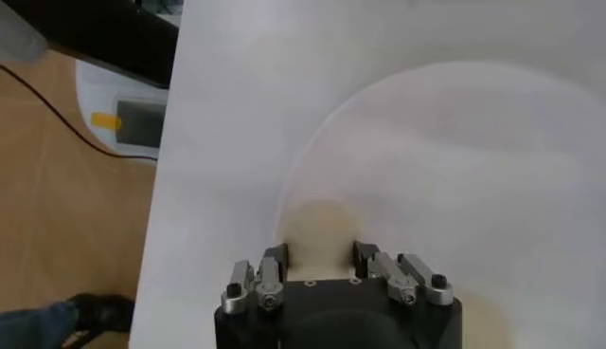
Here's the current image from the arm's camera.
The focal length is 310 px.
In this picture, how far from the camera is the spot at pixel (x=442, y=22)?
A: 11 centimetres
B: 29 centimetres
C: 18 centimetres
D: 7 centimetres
B
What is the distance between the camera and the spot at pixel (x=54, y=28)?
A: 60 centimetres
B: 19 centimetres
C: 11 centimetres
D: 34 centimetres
A
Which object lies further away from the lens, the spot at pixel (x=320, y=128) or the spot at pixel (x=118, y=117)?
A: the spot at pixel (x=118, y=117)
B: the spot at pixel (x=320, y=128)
A
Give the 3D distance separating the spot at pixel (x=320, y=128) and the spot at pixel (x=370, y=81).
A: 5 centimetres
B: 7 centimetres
B
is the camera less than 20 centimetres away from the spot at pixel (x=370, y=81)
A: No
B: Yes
A
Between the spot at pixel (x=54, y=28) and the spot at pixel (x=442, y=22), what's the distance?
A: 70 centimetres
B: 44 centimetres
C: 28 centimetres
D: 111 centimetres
A
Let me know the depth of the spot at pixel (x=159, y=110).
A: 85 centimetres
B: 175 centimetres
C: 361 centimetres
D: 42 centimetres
A
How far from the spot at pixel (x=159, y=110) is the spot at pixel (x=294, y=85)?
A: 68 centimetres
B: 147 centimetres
A
